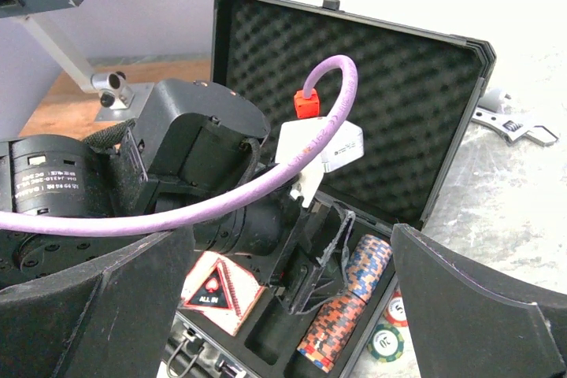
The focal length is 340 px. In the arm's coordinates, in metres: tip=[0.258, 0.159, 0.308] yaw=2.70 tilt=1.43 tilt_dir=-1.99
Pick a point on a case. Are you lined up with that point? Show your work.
Case: at (424, 68)
Where the gripper would land if lowered straight down: (348, 327)
Offset right in the picture ≈ 0.105 m
Offset up in the picture ≈ 0.219 m
Picture right, in the arm's axes = (cos(yaw), sin(yaw)) = (cos(2.70), sin(2.70)) = (-0.904, 0.427)
Picture up, in the arm's axes = (-sin(yaw), cos(yaw)) = (-0.427, -0.904)
Move = offset right × picture right + offset up × picture up = 0.105 × (-0.904, 0.427) + 0.219 × (-0.427, -0.904) = (-0.188, -0.153) m
New position = tip + move = (0.258, 0.159) + (-0.188, -0.153) = (0.070, 0.006) m
Distance to move = √((-0.188)² + (-0.153)²) = 0.242 m
Lined up (within 0.02 m)? 0.242 ≥ 0.02, so no
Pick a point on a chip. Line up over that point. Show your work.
Chip: at (384, 346)
Where the gripper would land if lowered straight down: (348, 327)
Offset right in the picture ≈ 0.034 m
Offset up in the picture ≈ -0.011 m
Picture right, in the arm's axes = (cos(yaw), sin(yaw)) = (cos(2.70), sin(2.70)) = (-0.904, 0.427)
Picture up, in the arm's axes = (-sin(yaw), cos(yaw)) = (-0.427, -0.904)
Move = offset right × picture right + offset up × picture up = 0.034 × (-0.904, 0.427) + (-0.011) × (-0.427, -0.904) = (-0.026, 0.024) m
New position = tip + move = (0.258, 0.159) + (-0.026, 0.024) = (0.232, 0.183) m
Distance to move = √((-0.026)² + 0.024²) = 0.035 m
Lined up before moving (within 0.02 m)? 0.035 ≥ 0.02, so no
